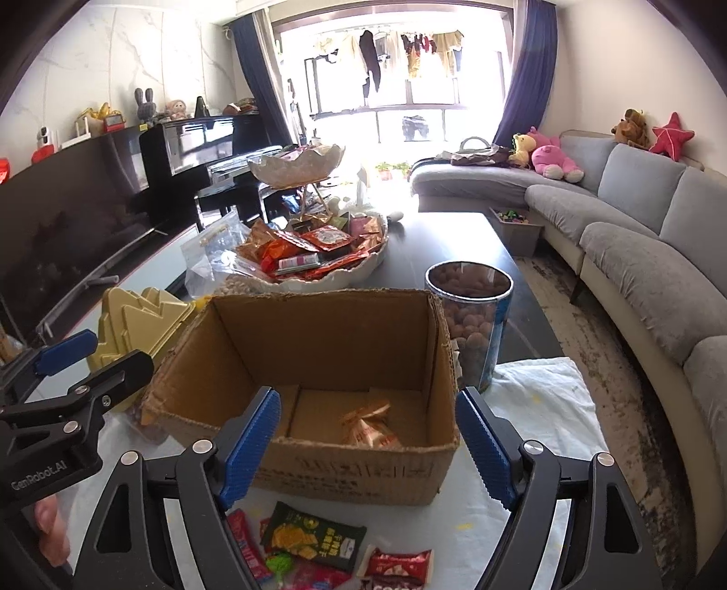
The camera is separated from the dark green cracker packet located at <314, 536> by 19 centimetres.
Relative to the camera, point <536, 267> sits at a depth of 132 centimetres.
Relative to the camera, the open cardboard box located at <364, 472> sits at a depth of 15 centimetres.
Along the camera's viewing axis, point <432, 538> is 19 centimetres out.
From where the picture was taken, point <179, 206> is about 133 centimetres away.
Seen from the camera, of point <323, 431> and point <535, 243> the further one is point <535, 243>.
